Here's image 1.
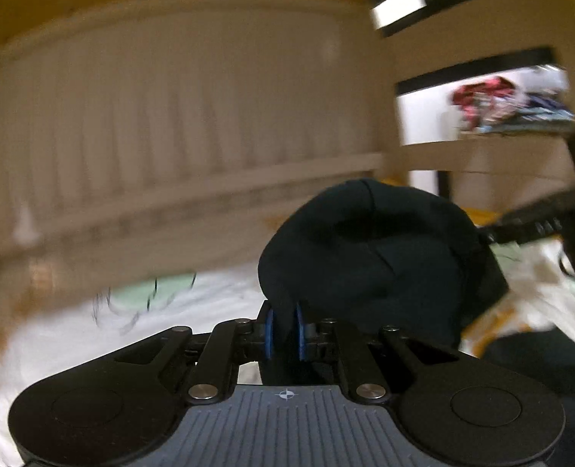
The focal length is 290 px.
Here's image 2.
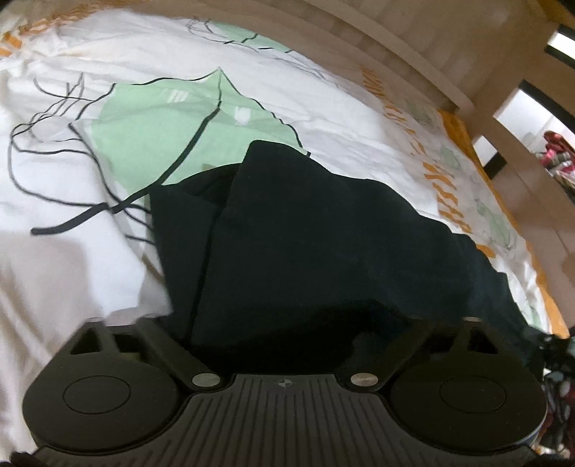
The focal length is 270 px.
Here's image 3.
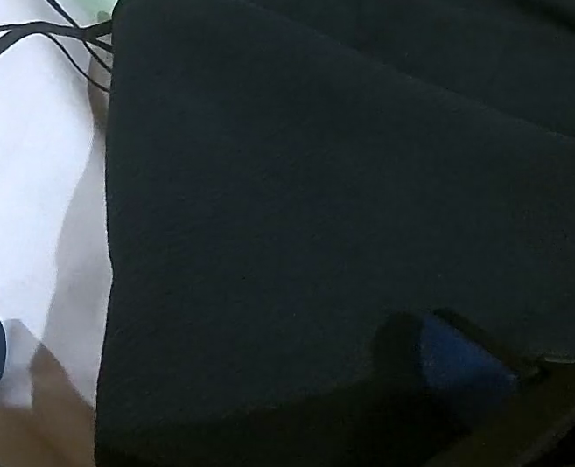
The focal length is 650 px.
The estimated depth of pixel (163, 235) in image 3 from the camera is 0.138 metres.
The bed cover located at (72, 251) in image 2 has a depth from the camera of 0.100 metres.
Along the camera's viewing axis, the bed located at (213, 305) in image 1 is 0.473 metres out.
